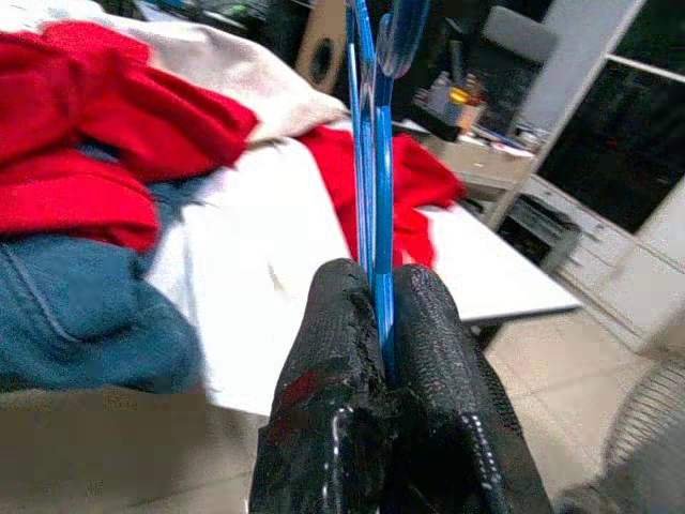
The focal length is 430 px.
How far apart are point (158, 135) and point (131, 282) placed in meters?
0.126

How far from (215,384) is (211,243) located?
0.095m

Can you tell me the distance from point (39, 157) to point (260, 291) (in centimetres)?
15.3

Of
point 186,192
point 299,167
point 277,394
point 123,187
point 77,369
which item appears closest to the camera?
point 277,394

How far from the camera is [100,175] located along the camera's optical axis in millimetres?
270

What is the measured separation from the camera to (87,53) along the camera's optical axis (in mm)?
265

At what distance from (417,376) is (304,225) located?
30.0 cm

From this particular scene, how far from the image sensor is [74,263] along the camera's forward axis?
0.220 metres

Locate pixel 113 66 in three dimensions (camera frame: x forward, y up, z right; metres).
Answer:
(0.273, 0.115, -0.141)

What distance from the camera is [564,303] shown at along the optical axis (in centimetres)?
59.9

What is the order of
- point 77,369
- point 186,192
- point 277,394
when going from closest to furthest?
point 277,394
point 77,369
point 186,192

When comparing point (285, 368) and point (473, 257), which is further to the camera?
point (473, 257)

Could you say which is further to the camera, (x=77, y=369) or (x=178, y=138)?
(x=178, y=138)

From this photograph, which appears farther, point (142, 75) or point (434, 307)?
point (142, 75)

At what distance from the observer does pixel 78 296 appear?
0.211 m

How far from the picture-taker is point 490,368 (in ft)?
0.215

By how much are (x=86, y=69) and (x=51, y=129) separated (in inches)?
1.62

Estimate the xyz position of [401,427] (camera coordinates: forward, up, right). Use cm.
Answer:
(5.9, -2.4, 0.9)

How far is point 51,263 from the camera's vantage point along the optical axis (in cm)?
21.7

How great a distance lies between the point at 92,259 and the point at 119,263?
0.50 inches

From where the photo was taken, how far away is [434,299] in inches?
2.97

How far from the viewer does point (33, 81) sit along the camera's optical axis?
0.259m

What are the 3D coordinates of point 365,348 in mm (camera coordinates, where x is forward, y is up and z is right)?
(65, -15, 4)
